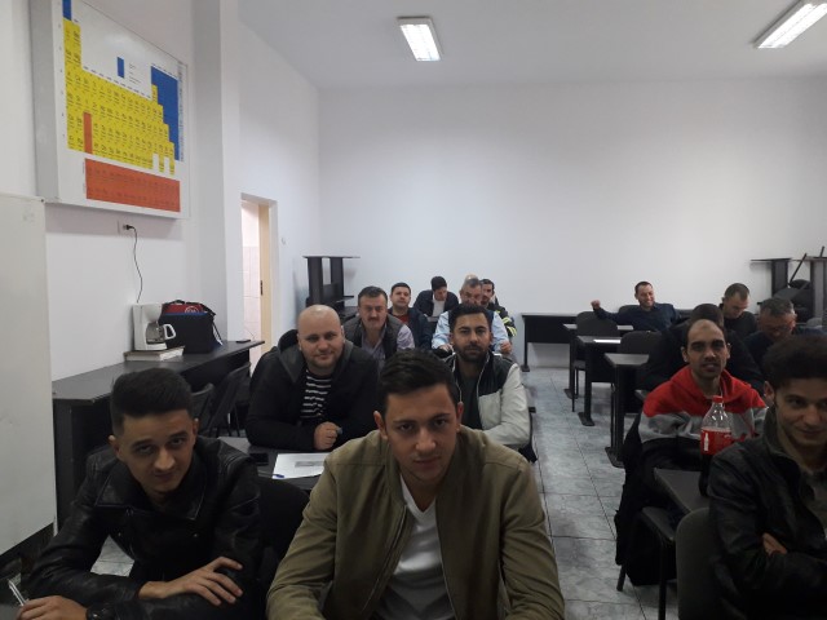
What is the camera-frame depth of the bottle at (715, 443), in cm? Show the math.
Edges: (718, 395), (705, 496)
True span across the view ≈ 31.4 cm
Span in pixels = √((718 − 705)² + (496 − 395)²) = 102 px
Focal length ≈ 640 px
Distance = focal length × true span / span in pixels = 640 × 31.4 / 102 = 197.0 cm
